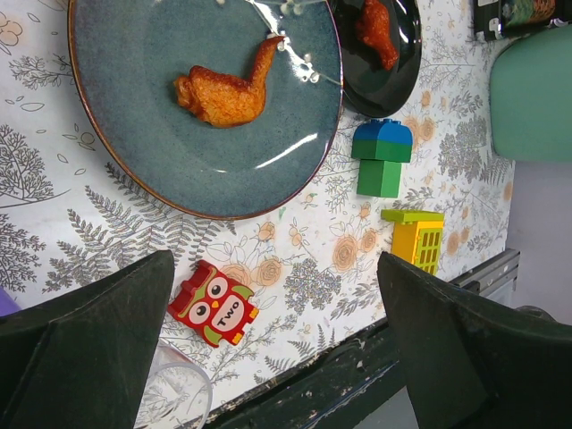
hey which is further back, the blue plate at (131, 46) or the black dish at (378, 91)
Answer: black dish
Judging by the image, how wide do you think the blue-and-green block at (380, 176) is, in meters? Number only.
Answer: 0.043
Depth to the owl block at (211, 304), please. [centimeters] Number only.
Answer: 27.4
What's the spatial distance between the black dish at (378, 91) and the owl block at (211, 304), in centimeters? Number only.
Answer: 27.3
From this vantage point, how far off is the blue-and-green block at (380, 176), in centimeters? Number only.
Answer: 36.4
